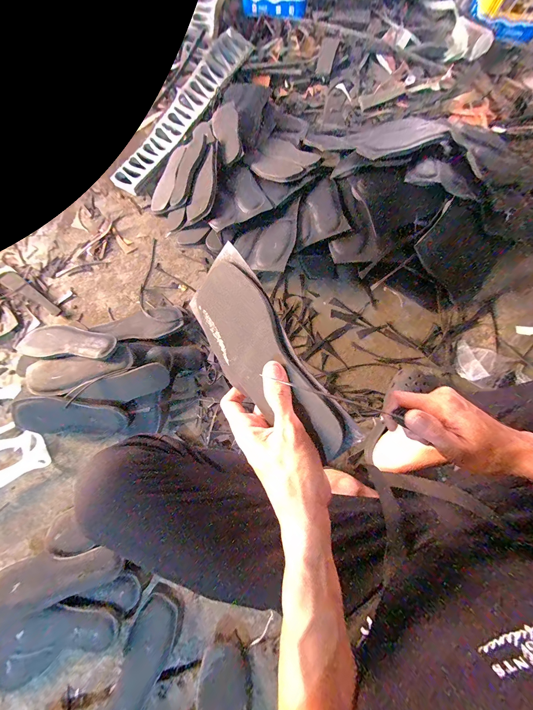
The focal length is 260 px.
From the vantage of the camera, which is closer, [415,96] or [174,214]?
[174,214]

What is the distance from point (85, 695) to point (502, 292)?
50.99 inches

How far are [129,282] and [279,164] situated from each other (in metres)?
0.541

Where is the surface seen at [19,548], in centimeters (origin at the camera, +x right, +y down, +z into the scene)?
(-56.9, 44.8, 60.4)

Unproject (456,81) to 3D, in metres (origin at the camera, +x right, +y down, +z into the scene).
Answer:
(0.646, -0.929, 0.888)

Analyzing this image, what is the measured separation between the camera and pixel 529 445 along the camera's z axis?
0.271 m

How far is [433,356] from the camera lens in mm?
672

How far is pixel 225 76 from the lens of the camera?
0.852 meters

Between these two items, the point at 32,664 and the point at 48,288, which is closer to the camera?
the point at 32,664

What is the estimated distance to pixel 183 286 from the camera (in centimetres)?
73.1

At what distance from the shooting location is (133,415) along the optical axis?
1.991 feet

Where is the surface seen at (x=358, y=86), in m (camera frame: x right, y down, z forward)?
(0.317, -0.931, 0.906)

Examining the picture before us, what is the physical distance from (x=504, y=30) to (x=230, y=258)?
56.23 inches

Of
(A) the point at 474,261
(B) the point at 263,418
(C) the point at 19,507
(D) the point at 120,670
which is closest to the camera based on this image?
(B) the point at 263,418

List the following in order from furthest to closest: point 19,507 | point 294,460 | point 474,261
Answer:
1. point 474,261
2. point 19,507
3. point 294,460

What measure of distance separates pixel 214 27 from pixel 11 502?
59.62 inches

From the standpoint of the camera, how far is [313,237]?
2.165 ft

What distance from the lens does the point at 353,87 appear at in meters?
0.902

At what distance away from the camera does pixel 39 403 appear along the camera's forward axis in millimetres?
584

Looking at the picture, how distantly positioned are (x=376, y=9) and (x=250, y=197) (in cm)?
96.7

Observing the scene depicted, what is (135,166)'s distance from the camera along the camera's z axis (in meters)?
0.812

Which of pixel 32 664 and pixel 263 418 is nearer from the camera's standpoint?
pixel 263 418

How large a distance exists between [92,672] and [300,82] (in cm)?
167.0
